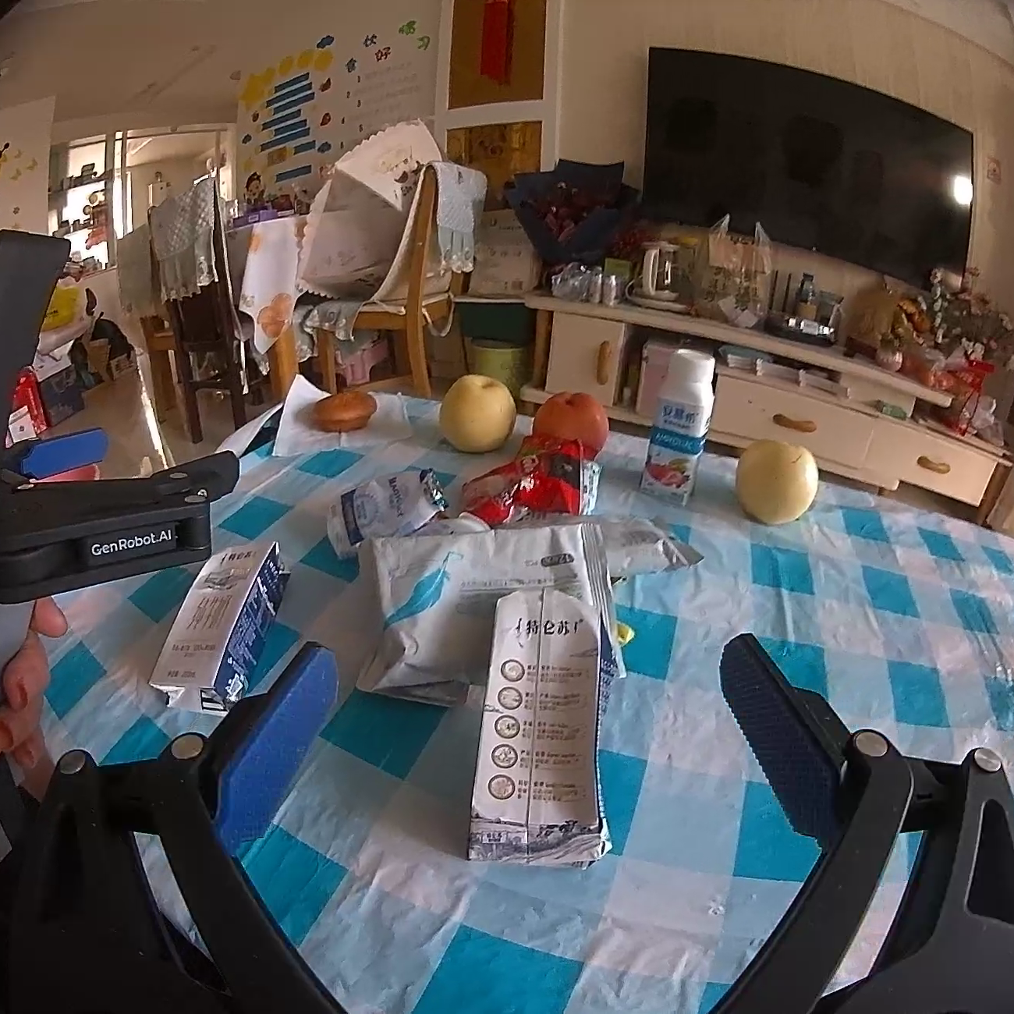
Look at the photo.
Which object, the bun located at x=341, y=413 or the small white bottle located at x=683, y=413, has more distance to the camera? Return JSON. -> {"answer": "bun"}
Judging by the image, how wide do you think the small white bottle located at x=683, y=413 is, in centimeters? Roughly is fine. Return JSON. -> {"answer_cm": 5}
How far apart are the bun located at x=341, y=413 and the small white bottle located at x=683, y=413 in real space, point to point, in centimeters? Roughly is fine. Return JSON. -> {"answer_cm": 37}
